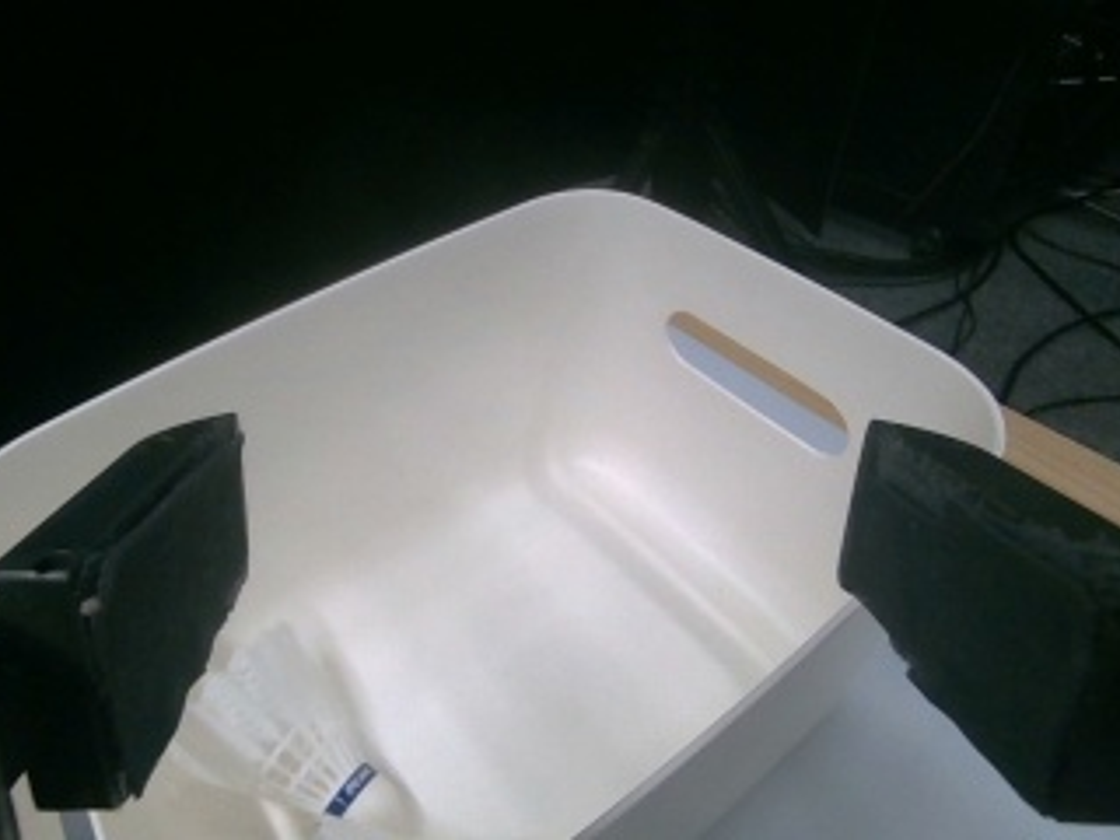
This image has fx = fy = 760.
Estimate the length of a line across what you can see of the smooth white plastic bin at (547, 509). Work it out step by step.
Physical size ≈ 23.2 cm
Edge pixels: (357, 711), (614, 193)
Size in pixels = √((614 - 357)² + (711 - 193)²) = 578 px
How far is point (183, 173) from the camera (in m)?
1.14
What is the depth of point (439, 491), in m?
0.35
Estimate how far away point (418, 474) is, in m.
0.34
